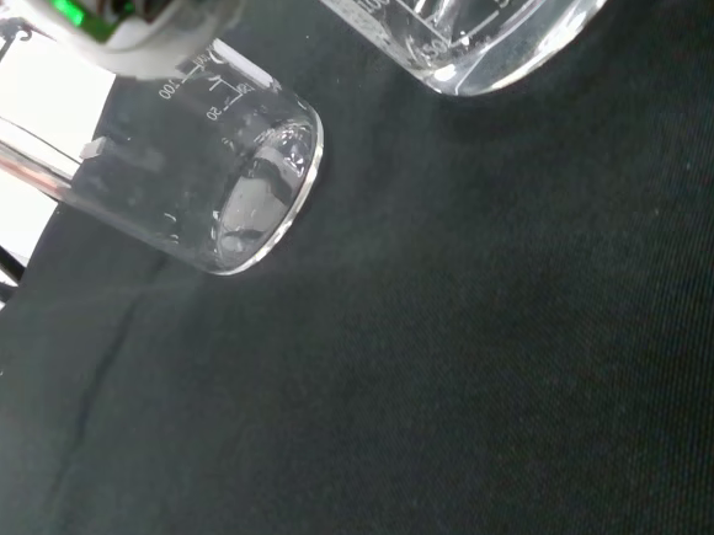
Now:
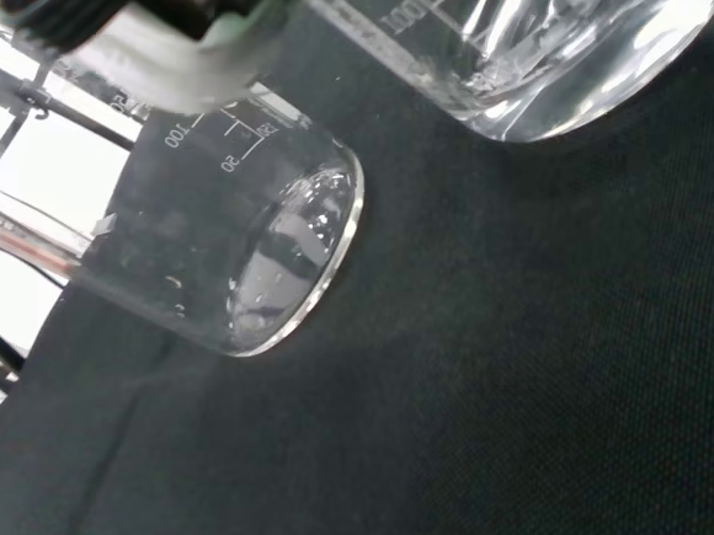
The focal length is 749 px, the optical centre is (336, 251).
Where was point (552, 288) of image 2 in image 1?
[444, 236]
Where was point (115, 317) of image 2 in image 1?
[111, 234]
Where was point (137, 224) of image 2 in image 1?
[139, 169]
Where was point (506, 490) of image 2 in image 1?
[401, 372]
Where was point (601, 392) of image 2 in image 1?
[463, 310]
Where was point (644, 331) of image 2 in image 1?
[493, 270]
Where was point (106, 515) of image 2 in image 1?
[113, 396]
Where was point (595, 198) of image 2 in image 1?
[479, 171]
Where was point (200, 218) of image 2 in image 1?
[189, 164]
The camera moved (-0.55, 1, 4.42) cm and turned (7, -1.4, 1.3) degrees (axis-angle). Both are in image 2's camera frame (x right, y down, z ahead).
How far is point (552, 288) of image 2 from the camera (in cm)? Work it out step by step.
In image 1: (444, 236)
Lens distortion: small
Without the rotation = (444, 236) rotated by (-7, 1.4, -1.3) degrees = (464, 325)
Disparity in x = 464 − 552 = -88 px
Pixels from centre = 464 − 336 = 128 px
Depth = (focal length × move right − pixels from centre × move ahead) / disparity = (749 × (-0.55) − 128 × 4.42) / (-88) = (-411.95 − 565.76) / (-88) = -977.71 / (-88) = 11.1 cm
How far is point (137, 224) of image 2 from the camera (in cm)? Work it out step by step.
In image 1: (139, 169)
Lens distortion: small
Without the rotation = (139, 169) rotated by (-7, 1.4, -1.3) degrees = (159, 265)
Disparity in y = 265 − 224 = 41 px
Pixels from centre = 265 − 251 = 14 px
Depth = (focal length × move down − pixels from centre × move ahead) / disparity = (749 × 1 − 14 × 4.42) / 41 = (749 − 61.88) / 41 = 687.12 / 41 = 16.8 cm
